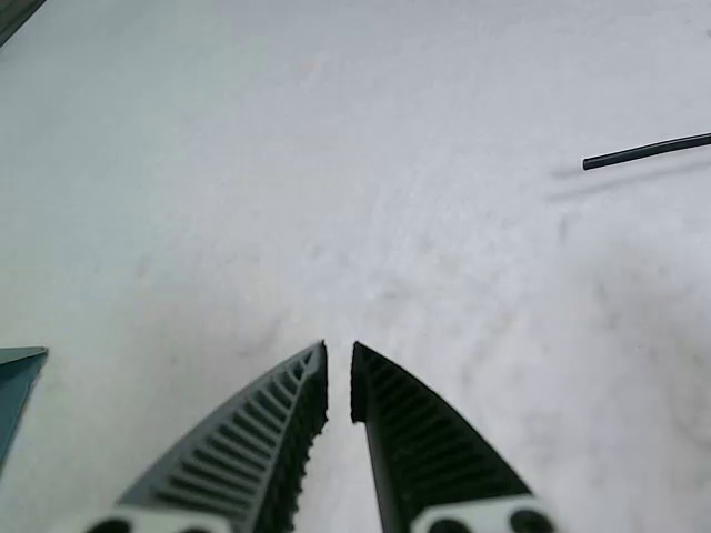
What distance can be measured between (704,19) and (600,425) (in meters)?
0.226

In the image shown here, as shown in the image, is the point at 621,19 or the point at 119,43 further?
the point at 119,43

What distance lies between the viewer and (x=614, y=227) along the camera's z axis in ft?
0.690

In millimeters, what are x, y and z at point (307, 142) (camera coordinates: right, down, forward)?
(-19, -59, 253)

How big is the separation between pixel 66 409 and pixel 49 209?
10.5cm

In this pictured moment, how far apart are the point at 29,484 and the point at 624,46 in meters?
0.330

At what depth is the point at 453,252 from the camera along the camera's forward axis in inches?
8.39

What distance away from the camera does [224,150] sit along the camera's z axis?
25.7cm

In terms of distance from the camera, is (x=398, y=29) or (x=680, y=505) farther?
(x=398, y=29)

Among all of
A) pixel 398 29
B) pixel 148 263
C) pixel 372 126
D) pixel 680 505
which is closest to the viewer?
pixel 680 505

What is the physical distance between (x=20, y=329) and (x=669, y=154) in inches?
11.57

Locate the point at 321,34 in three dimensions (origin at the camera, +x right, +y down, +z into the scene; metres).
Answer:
(-0.013, -0.129, 0.290)

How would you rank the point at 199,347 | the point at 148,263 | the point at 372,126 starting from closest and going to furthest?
the point at 199,347
the point at 148,263
the point at 372,126

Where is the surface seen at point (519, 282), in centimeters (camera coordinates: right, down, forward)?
(7.0, 0.9, 20.3)

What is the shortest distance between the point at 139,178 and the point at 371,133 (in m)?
0.118

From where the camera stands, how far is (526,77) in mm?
257

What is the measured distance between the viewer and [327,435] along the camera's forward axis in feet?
0.597

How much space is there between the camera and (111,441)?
0.190 m

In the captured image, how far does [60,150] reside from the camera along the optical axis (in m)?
0.270

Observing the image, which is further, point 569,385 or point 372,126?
point 372,126

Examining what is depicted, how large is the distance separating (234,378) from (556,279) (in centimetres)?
13.3

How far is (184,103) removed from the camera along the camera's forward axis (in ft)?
0.906

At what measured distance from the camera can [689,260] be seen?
7.85 inches
